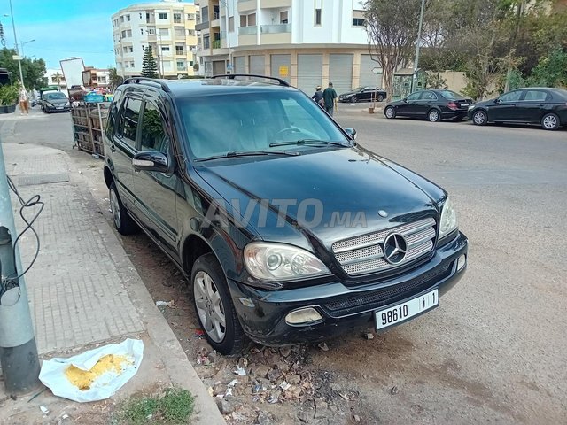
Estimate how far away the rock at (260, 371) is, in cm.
305.3
